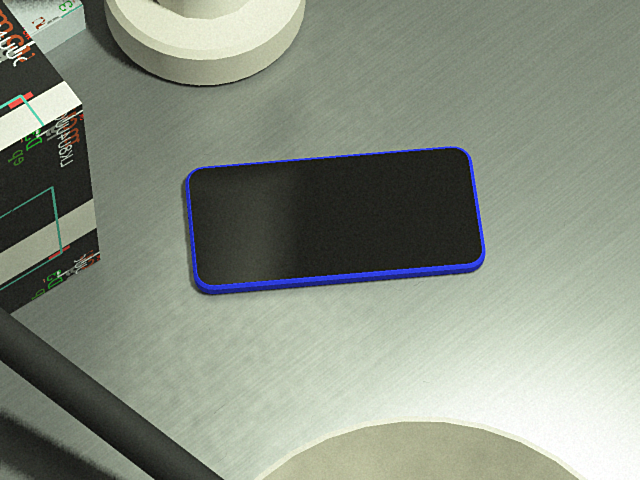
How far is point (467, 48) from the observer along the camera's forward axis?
1554 mm

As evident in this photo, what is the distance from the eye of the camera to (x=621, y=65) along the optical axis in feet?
5.085

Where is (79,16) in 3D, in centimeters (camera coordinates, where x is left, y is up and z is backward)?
(13.7, 12.8, -154.1)

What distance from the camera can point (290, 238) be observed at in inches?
58.39

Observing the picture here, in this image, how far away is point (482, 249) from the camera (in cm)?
148.2

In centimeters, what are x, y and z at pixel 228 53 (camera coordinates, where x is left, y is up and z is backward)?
(5.1, 10.5, -151.1)

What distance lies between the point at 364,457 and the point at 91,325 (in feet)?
0.573

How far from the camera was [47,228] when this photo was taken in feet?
4.649

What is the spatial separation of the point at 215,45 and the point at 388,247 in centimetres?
15.1

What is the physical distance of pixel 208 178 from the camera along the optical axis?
1500 millimetres

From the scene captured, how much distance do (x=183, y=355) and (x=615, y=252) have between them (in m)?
0.246

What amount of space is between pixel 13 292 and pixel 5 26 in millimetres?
164

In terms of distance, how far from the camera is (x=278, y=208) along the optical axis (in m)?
1.492

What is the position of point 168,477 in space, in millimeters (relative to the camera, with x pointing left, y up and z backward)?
(77, -121, -1372)

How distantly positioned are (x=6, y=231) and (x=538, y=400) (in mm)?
299

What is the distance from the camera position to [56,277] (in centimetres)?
146.7

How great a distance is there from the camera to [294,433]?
4.712 feet

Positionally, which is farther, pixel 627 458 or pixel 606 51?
pixel 606 51

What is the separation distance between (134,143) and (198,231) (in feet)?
0.236
